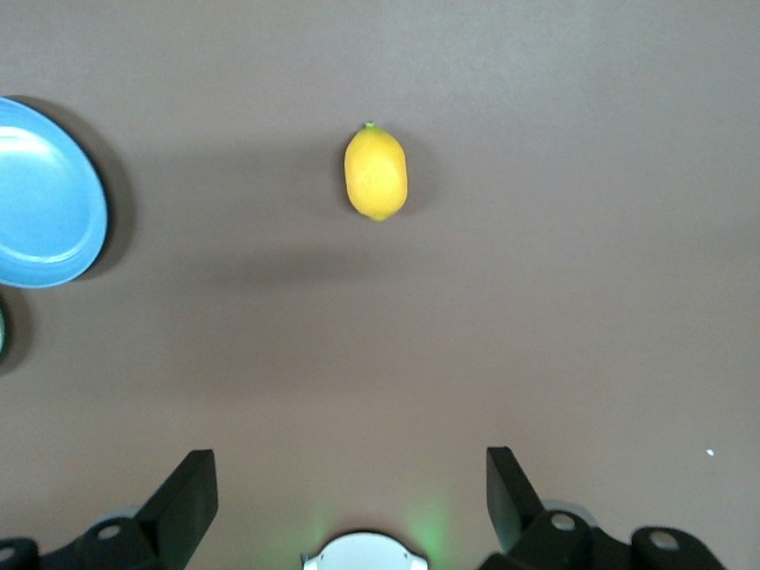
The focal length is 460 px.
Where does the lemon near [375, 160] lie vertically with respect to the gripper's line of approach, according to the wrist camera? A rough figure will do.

In the eye-in-hand camera, the up/down gap between the gripper's aim and the lemon near [375, 160] is 14 cm up.

